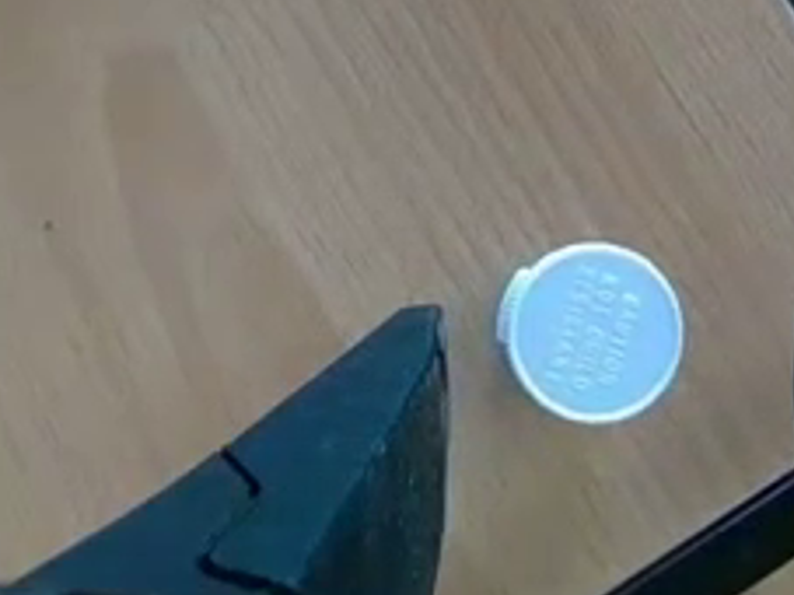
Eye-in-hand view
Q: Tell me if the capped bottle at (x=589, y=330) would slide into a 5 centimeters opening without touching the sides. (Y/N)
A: Y.
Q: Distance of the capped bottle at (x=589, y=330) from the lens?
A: 16.6 centimeters.
